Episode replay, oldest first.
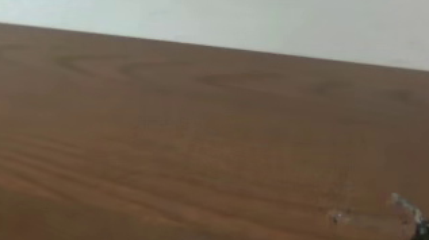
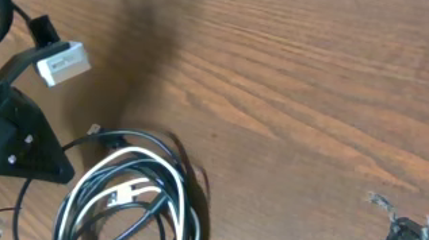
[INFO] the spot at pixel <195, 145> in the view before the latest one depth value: 423 millimetres
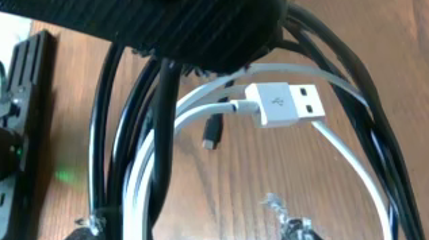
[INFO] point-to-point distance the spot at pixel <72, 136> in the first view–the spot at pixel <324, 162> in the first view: 241 millimetres
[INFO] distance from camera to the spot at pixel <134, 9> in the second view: 501 millimetres
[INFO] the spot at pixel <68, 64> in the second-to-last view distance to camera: 357 millimetres
